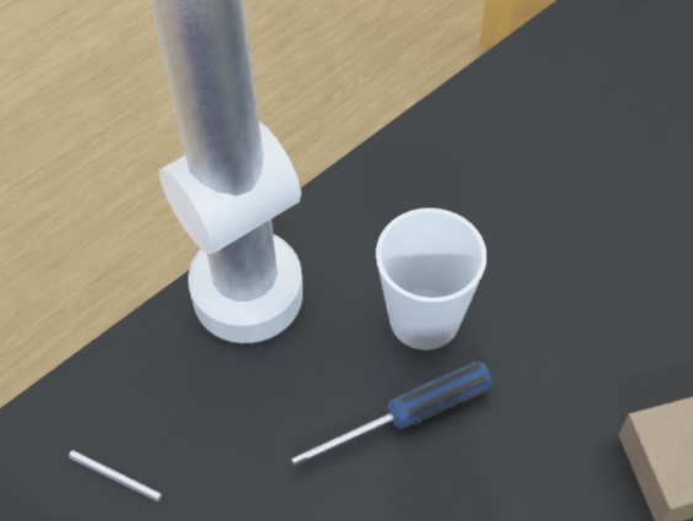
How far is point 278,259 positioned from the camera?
0.855 m

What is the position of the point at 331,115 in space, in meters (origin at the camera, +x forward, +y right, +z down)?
(1.934, -0.026, -0.243)

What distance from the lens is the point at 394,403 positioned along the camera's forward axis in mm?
807

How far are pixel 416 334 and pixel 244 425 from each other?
140mm

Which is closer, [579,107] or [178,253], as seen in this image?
[579,107]

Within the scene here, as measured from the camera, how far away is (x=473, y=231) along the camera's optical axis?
798mm

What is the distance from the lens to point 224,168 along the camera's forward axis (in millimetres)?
700

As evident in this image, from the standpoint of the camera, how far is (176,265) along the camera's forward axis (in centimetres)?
178.1

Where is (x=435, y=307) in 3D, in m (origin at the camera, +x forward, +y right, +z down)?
(0.778, 0.060, 0.031)

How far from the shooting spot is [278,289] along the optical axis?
841 millimetres

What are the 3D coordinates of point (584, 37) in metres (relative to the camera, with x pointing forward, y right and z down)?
(1.015, 0.211, -0.197)

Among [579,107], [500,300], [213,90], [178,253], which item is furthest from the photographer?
[178,253]

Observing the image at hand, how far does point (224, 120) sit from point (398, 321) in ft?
0.757

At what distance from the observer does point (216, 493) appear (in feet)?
2.613

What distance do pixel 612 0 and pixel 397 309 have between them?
41.1 cm

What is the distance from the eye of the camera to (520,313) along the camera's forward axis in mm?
869

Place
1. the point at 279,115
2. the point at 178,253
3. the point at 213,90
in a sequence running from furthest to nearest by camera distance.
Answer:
1. the point at 279,115
2. the point at 178,253
3. the point at 213,90

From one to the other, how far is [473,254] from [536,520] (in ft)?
0.616

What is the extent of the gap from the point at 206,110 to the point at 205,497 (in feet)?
0.937

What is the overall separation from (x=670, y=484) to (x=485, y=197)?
279mm

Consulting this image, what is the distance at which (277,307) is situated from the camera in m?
0.834

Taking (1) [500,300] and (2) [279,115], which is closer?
(1) [500,300]
